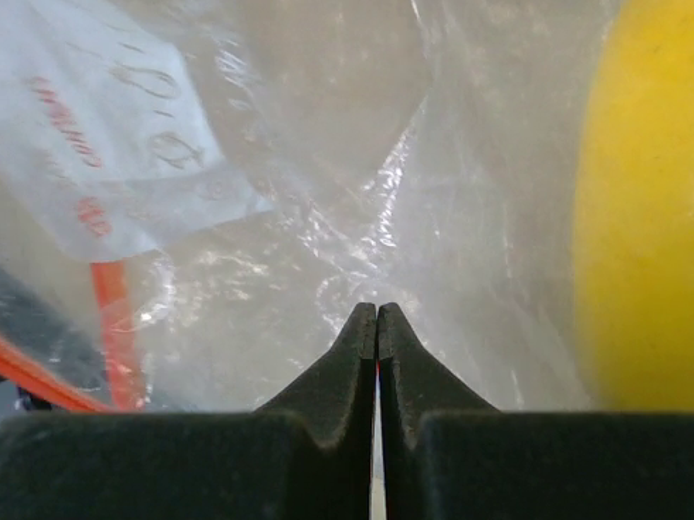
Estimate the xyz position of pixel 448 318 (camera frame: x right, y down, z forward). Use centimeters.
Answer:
(3.6, 2.0, 19.2)

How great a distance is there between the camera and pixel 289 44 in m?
0.190

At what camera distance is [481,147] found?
0.519ft

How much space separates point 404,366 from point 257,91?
0.477 feet

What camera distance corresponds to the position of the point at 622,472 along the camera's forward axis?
31mm

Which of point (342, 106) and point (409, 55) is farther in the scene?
point (342, 106)

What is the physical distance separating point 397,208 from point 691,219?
0.310 feet

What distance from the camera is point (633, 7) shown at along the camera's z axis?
11.5 centimetres

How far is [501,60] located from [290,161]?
94mm

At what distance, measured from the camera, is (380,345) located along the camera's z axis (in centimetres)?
11.4

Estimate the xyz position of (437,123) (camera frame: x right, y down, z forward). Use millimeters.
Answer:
(27, -41, 165)

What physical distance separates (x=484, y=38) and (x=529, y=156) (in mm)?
34

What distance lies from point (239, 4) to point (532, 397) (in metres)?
0.170

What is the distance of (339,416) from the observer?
7.6cm

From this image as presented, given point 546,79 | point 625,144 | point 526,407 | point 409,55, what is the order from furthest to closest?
point 526,407
point 409,55
point 546,79
point 625,144

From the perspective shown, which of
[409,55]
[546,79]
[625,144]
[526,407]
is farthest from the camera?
[526,407]

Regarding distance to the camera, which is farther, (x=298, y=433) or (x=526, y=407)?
(x=526, y=407)

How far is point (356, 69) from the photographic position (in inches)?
6.92

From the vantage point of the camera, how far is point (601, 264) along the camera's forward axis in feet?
0.433

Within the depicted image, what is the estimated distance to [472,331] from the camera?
0.188 metres

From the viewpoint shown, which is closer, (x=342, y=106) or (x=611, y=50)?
(x=611, y=50)

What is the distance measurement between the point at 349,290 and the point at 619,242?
114mm

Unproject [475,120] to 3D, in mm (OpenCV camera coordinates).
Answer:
(37, -40, 156)
